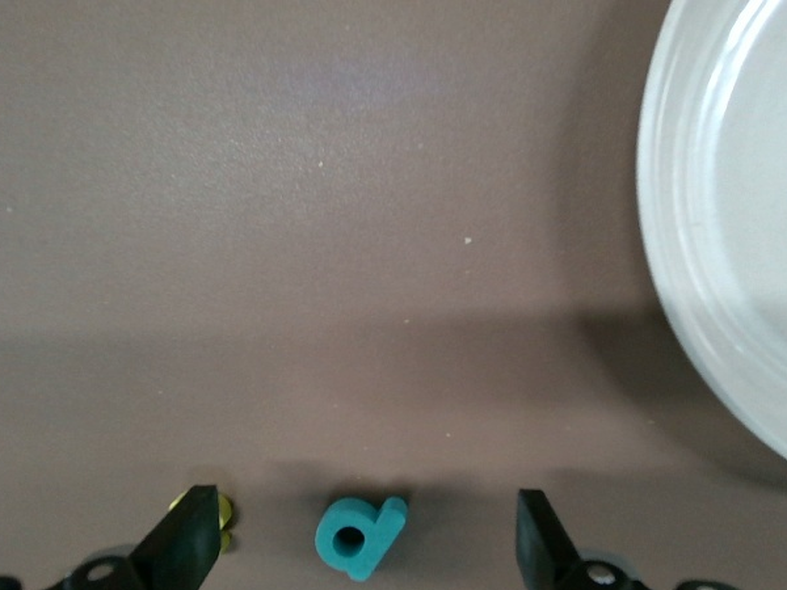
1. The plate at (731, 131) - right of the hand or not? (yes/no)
yes
